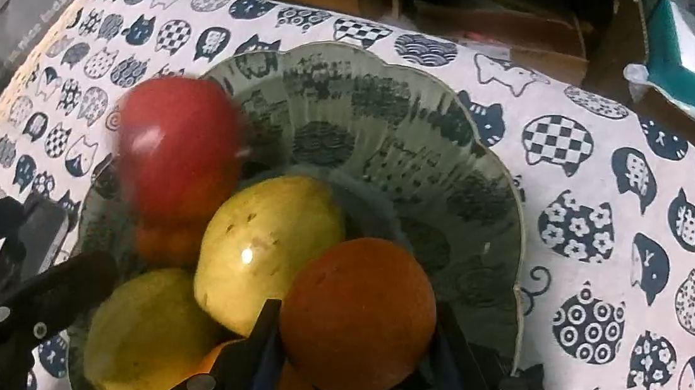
Query: If you stretched a string from the smooth oval mango at 279,224 straight to the red apple at 177,132, how long would it be? Give it in cm.
Result: 5.8 centimeters.
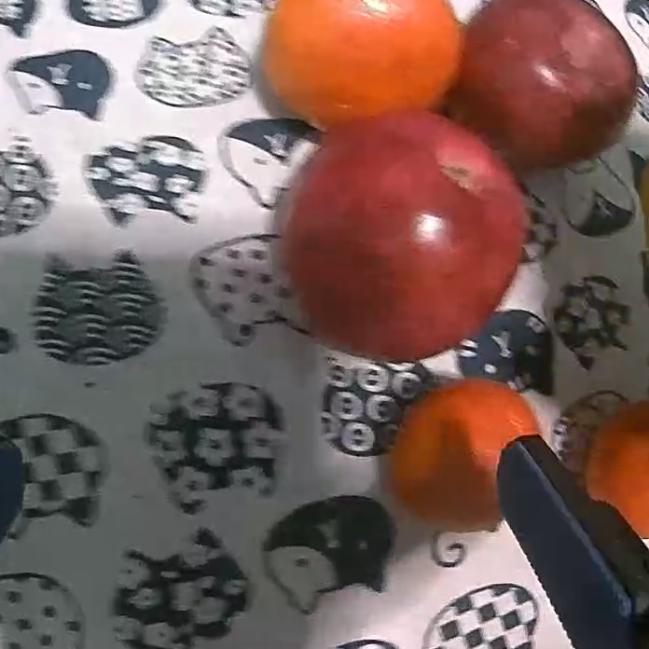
Query: If you stretched a string from the orange-red round fruit at 362,32 straight to the large red apple at 403,229, how long would it be? Give it in cm.
Result: 6.7 centimeters.
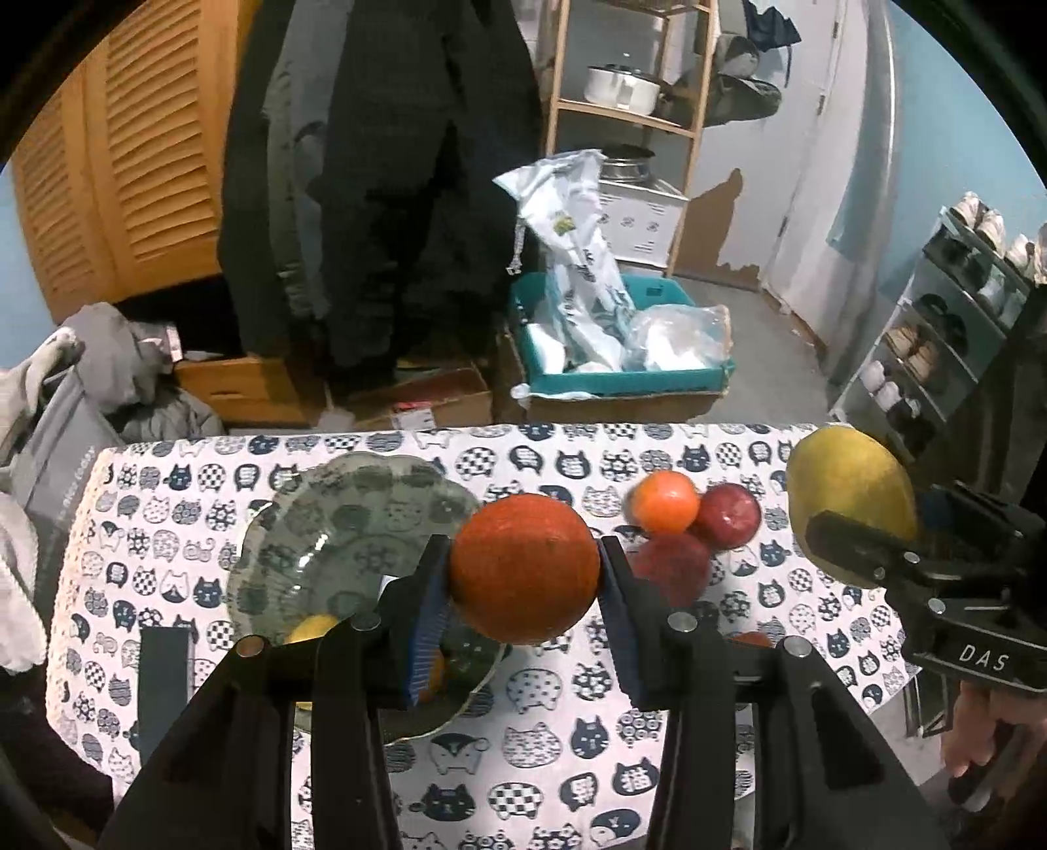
Query: If you stretched a string from the lemon at 837,470 straight to the large red apple at 728,514, how long would it be? Give it in cm.
Result: 23.6 centimeters.
